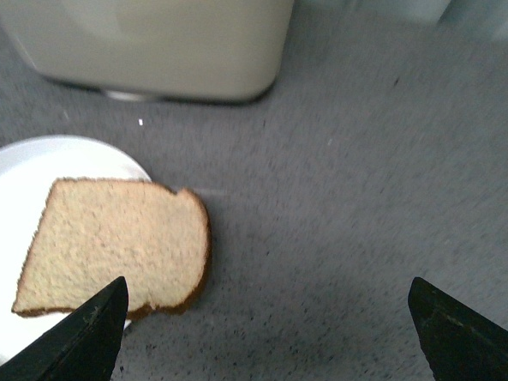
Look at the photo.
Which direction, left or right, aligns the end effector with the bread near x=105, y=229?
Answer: left
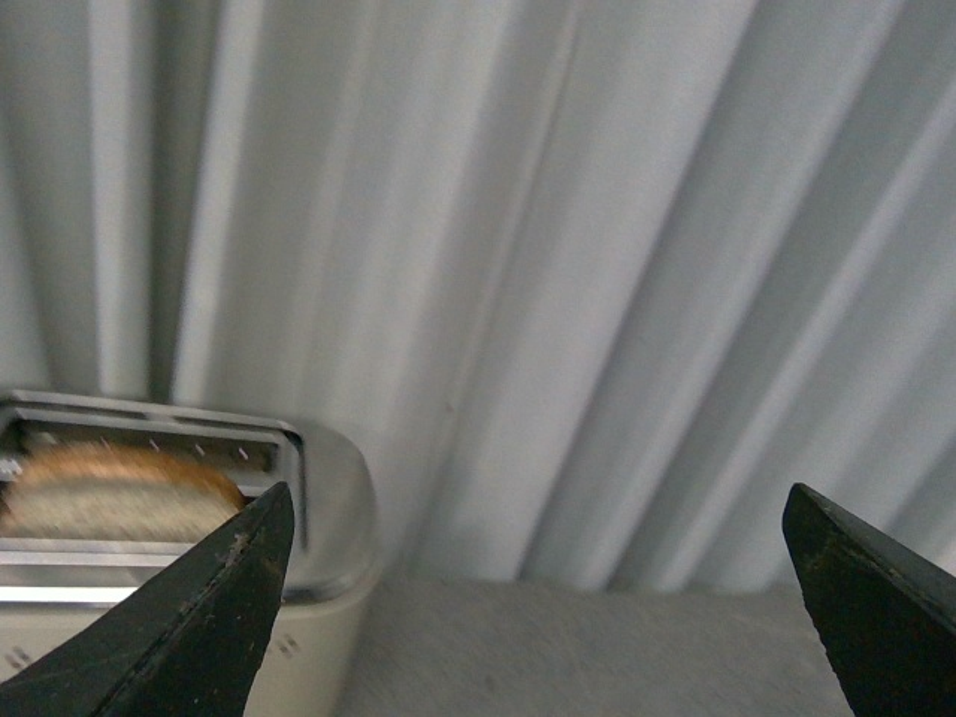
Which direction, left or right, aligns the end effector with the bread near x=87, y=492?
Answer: left
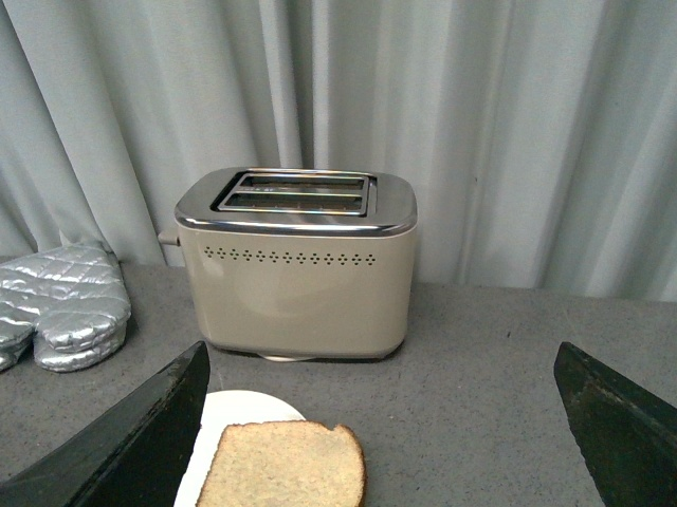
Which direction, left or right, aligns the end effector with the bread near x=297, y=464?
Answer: left
